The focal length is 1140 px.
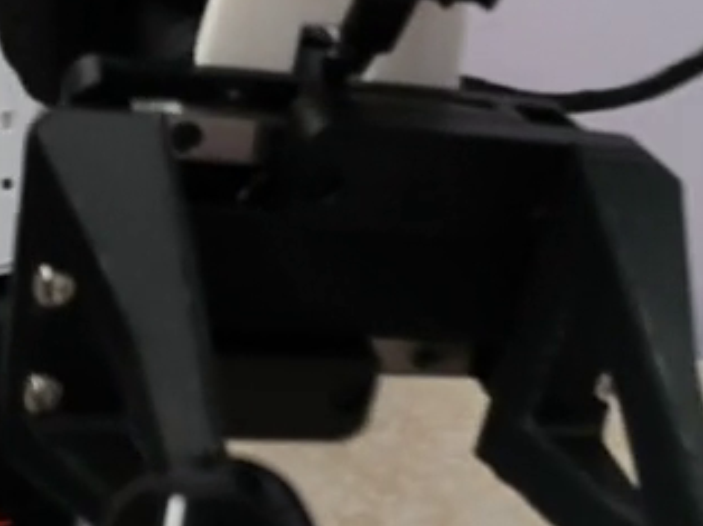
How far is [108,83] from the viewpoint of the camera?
0.630ft

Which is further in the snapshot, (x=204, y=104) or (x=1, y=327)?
(x=1, y=327)

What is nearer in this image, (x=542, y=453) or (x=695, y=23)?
(x=542, y=453)

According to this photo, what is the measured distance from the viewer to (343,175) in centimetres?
19.4

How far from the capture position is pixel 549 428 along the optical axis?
0.205 metres

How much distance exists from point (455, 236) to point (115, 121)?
66 millimetres

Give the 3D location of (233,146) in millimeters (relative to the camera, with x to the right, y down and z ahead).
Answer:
(-20, -20, 195)

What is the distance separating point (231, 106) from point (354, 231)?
0.031 m

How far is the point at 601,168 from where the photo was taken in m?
0.197

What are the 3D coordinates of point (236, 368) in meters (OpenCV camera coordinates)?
(-0.021, 0.019, 0.207)

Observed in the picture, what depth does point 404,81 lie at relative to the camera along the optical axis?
9.02 inches

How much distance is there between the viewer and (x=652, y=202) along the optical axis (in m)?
0.195

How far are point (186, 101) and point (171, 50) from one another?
82 mm

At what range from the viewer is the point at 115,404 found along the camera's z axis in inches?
7.32

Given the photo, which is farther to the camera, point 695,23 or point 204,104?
point 695,23

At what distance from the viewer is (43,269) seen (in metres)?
0.175

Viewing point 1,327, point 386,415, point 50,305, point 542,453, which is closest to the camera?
point 50,305

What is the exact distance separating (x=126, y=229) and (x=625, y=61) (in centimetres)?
63.7

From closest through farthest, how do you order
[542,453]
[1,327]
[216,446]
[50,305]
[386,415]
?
[216,446]
[50,305]
[542,453]
[1,327]
[386,415]

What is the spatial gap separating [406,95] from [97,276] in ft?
0.276

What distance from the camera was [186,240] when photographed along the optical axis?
6.39 inches

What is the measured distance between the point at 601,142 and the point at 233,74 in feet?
0.220

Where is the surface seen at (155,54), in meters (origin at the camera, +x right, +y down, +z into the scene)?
(-0.049, -0.052, 0.279)
